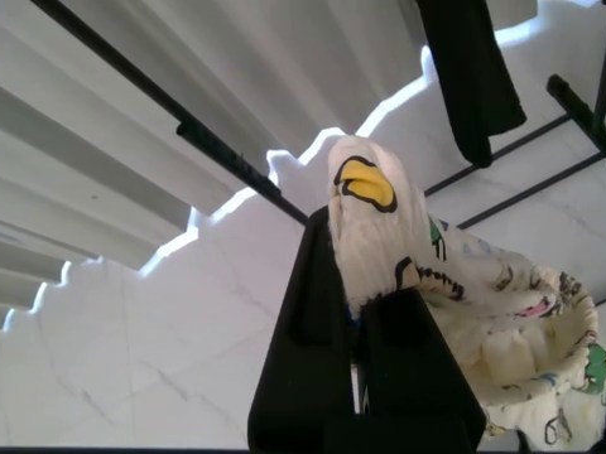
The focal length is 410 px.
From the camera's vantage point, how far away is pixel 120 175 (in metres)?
1.243

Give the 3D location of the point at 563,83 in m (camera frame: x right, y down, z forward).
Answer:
(0.694, -0.382, 1.074)

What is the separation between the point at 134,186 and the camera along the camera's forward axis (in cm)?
129.4

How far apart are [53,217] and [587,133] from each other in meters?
1.559

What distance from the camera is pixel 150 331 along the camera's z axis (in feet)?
4.800

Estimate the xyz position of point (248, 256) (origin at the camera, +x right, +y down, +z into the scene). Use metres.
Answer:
(-0.186, 0.101, 1.383)

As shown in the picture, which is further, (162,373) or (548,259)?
(162,373)

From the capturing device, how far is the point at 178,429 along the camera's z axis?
1.272 meters

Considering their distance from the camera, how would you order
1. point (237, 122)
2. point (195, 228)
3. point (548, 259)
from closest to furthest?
point (548, 259) < point (237, 122) < point (195, 228)

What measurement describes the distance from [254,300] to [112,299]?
0.662 m

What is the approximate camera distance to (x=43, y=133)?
1048 millimetres

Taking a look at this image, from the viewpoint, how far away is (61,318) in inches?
66.85

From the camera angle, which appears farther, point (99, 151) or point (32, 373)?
point (32, 373)

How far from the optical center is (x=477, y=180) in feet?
3.683

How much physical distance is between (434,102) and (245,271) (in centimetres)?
81.3

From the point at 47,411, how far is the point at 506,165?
6.025 feet

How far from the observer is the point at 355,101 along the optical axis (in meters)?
1.277

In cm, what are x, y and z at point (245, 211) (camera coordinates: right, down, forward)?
(-20.4, -5.6, 145.2)

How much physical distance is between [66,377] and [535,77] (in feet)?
6.325

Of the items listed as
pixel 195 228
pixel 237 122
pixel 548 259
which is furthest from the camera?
pixel 195 228

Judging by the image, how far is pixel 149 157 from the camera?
47.51 inches

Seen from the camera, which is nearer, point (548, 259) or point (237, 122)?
point (548, 259)

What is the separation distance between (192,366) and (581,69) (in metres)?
1.446
